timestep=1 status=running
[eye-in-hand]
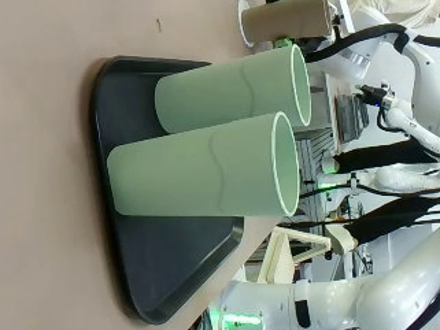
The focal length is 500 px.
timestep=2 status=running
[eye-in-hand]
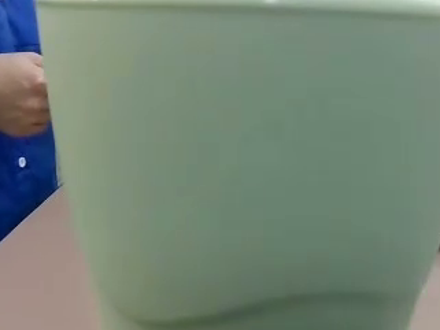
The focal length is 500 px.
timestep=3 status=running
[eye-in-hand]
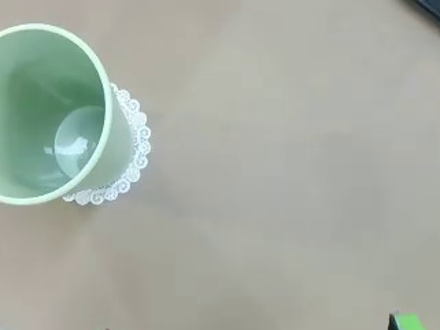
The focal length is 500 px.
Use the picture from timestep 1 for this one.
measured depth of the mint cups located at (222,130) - 15.1 inches
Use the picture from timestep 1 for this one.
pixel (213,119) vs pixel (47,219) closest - Pixel (47,219)
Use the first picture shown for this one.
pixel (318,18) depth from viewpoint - 34.4 inches
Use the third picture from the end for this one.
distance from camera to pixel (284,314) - 32.8 inches
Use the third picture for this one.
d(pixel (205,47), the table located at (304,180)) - 5.0 inches
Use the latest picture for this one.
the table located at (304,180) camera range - 14.7 inches
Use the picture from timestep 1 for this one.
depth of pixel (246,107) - 18.5 inches
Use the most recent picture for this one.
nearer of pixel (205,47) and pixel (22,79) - Pixel (22,79)
